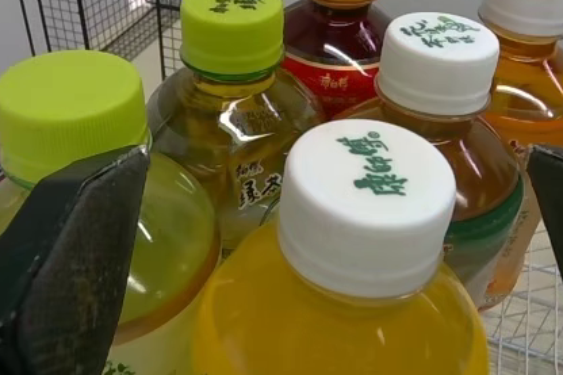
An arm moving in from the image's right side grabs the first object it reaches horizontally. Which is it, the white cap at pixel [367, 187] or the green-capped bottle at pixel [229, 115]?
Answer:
the white cap
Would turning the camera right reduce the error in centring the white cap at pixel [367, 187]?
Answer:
yes
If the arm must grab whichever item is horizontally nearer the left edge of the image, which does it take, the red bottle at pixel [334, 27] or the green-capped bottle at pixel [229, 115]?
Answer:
the green-capped bottle
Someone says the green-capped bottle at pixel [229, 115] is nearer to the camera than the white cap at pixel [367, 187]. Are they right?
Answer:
no
